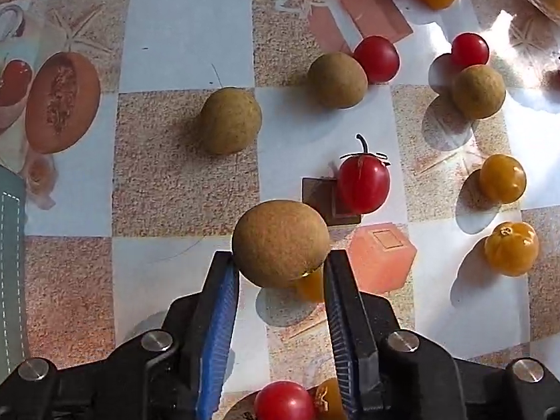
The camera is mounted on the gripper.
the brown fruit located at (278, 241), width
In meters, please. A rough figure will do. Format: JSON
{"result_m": 0.03}
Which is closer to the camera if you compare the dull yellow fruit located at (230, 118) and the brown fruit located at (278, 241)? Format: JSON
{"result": "brown fruit"}
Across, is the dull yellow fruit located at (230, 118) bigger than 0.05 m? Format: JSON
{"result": false}
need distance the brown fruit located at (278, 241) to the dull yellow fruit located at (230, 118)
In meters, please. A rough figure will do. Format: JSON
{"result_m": 0.06}
